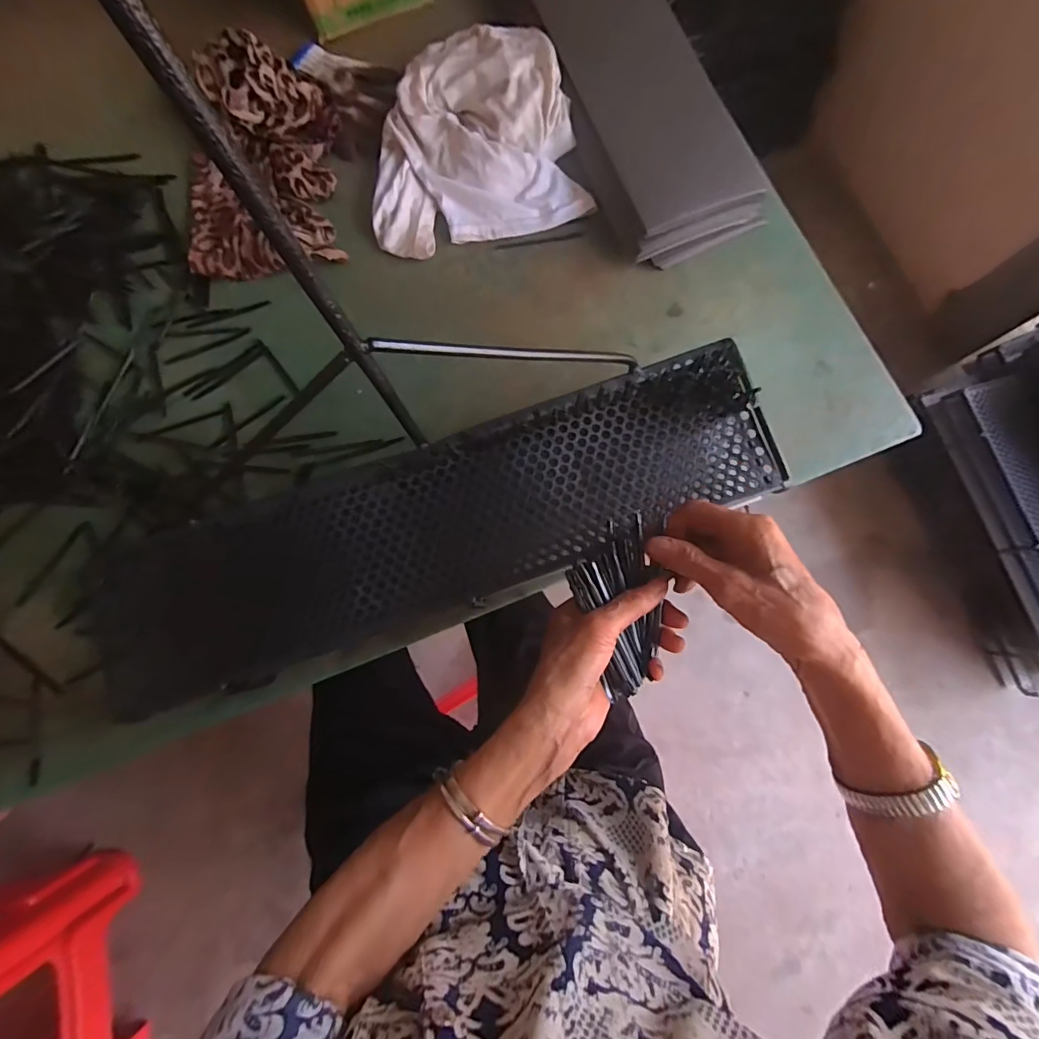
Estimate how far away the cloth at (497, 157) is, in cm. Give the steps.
Endpoints: (482, 25), (482, 241)
Actual span ~ 25.1 cm
Span in the image = 241 - 25 = 216 px
Focal length ~ 490 px
Distance from the camera = focal length * actual span / span in the image = 490 * 25.1 / 216 = 56.9 cm
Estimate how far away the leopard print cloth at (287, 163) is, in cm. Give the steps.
Endpoints: (246, 28), (244, 280)
Actual span ~ 28.6 cm
Span in the image = sqrt((246 - 244)**2 + (280 - 28)**2) = 252 px
Distance from the camera = focal length * actual span / span in the image = 490 * 28.6 / 252 = 55.6 cm
